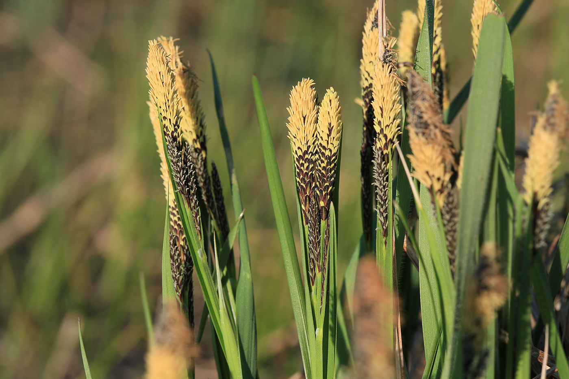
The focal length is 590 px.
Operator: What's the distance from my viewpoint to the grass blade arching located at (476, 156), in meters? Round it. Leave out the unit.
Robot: 0.07
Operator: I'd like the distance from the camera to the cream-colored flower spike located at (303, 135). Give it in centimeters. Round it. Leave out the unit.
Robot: 8
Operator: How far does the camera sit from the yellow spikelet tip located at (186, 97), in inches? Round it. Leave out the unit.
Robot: 4
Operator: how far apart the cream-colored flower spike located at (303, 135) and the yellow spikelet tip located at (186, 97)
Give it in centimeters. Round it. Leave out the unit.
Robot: 2
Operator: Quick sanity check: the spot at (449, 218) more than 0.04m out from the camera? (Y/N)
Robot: Y
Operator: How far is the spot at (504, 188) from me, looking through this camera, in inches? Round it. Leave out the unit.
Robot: 3
